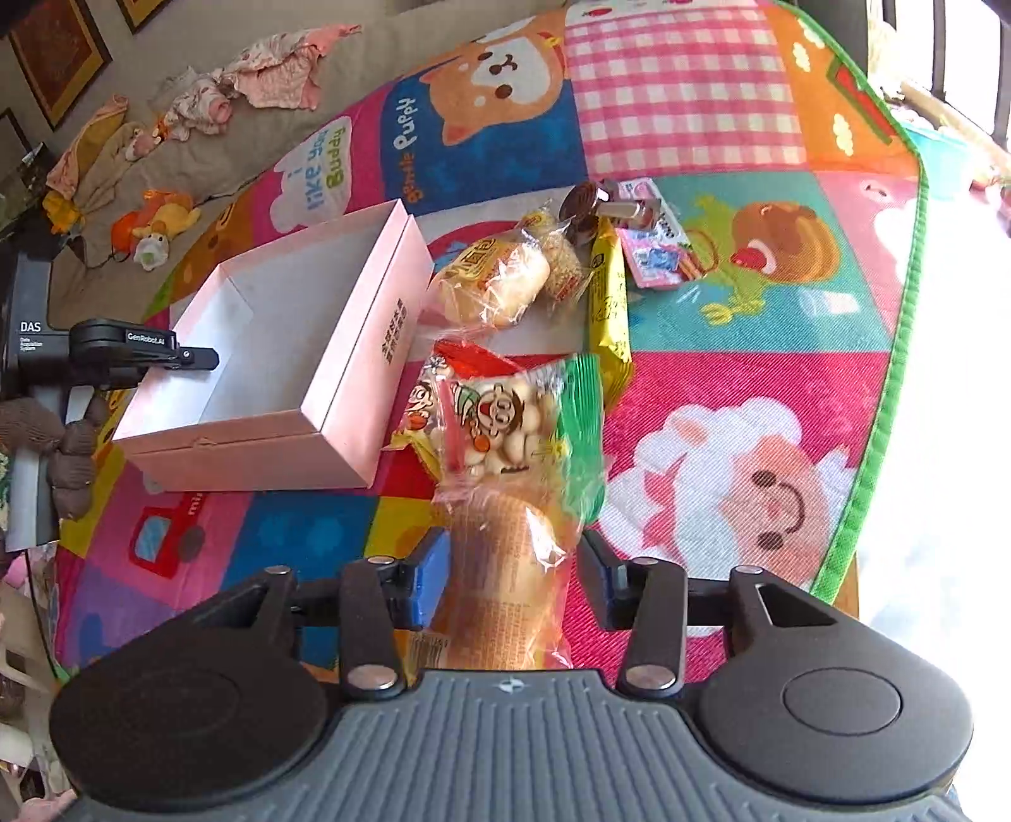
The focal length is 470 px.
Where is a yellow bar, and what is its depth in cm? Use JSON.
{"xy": [606, 304], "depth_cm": 24.7}
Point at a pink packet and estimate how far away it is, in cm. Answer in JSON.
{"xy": [657, 253], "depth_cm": 27.3}
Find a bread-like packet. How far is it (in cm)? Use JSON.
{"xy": [493, 279], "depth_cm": 25.6}
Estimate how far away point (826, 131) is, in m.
0.28
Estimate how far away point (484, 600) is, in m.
0.13
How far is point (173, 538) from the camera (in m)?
0.27
